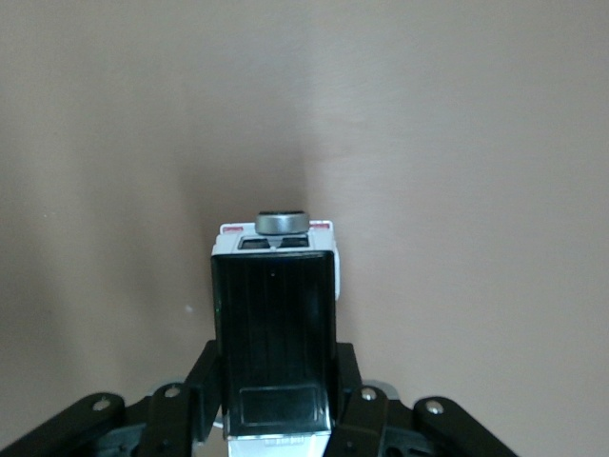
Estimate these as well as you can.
- Estimate depth: the jeep at (273, 323). Measure in millimetres. A rough figure will do.
= 131
- How far away from the viewer does point (541, 100) sit in millimetres? A rough figure will do.
= 205
- dist the jeep at (273, 323) to point (336, 408) in millimetres? A rough figure will do.
= 42
- Is point (336, 408) nearer to the point the photo was taken from than point (541, 375)?
= Yes
- How far away does point (530, 137) sit from the point where this was shot in millimetres? A rough figure will do.
= 207
- how far away is point (541, 100) from point (439, 382)
Measure in millimetres. A rough figure will do.
= 176
- Estimate the distance between the camera and point (428, 334). Measure in millimetres. A rough figure will do.
= 222
- depth from camera for point (374, 310)
Measure in millimetres. A rough figure will do.
= 218
